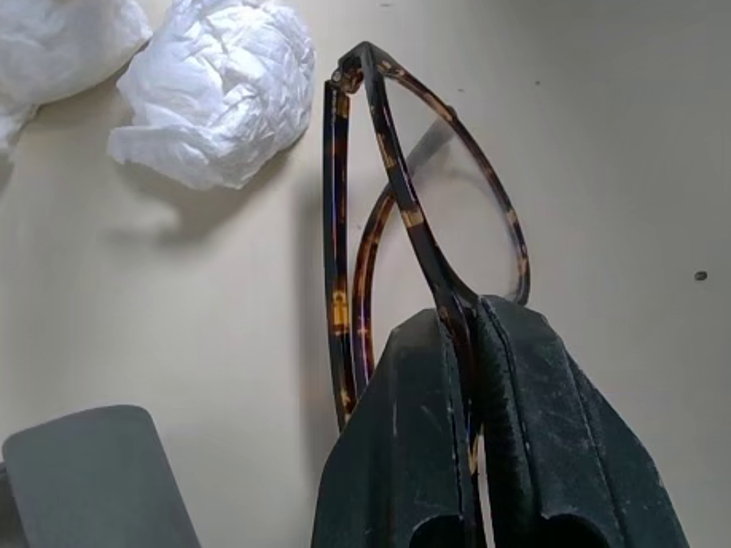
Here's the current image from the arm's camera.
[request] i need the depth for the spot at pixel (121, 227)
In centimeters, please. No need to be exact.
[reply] ~15 cm
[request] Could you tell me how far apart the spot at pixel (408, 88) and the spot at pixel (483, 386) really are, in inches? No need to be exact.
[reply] ~4 in
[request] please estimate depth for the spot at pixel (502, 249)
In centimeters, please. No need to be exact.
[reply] ~14 cm
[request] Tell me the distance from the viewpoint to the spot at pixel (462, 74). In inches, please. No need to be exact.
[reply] ~6 in
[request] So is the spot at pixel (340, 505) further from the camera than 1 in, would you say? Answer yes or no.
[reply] yes
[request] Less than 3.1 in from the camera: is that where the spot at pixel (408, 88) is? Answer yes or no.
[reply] no
